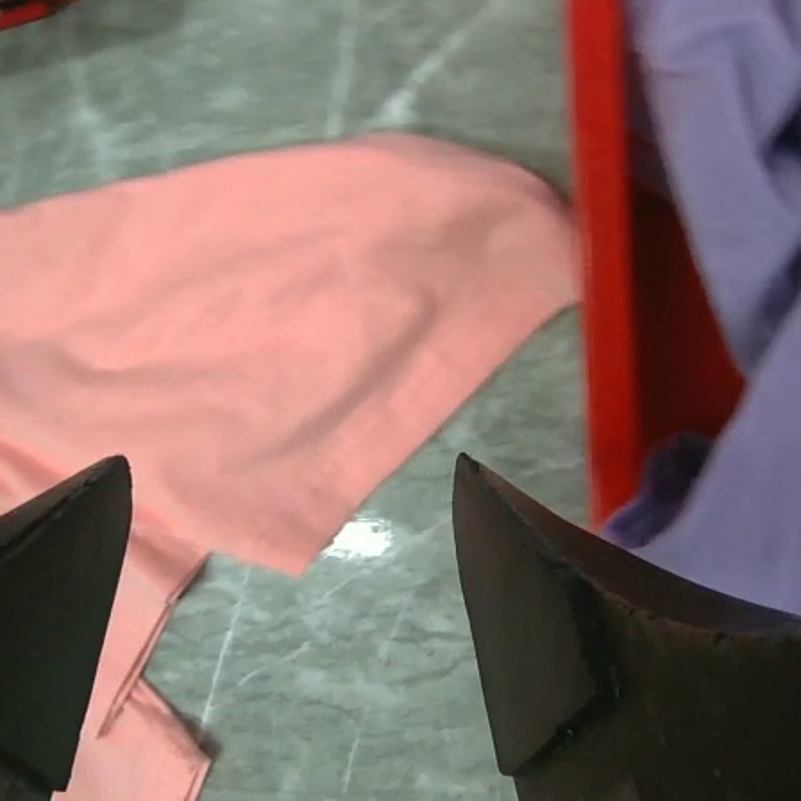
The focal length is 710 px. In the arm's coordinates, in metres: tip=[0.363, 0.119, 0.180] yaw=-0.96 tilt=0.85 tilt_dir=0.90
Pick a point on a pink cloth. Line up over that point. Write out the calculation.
Pink cloth: pixel (260, 324)
Where the gripper would land: (423, 403)
Error right in the picture ≈ -0.076 m
Error up in the picture ≈ 0.035 m
Picture right, in the arm's axes = (cos(yaw), sin(yaw)) = (cos(-0.96), sin(-0.96)) = (0.574, -0.819)
Picture up, in the arm's axes = (-sin(yaw), cos(yaw)) = (0.819, 0.574)
Move = error right × picture right + error up × picture up = -0.076 × (0.574, -0.819) + 0.035 × (0.819, 0.574) = (-0.015, 0.082) m
New position = tip + move = (0.363, 0.119) + (-0.015, 0.082) = (0.348, 0.201) m
Length of the move = √((-0.015)² + 0.082²) = 0.083 m
Lined up before moving (within 0.02 m)? 0.083 ≥ 0.02, so no
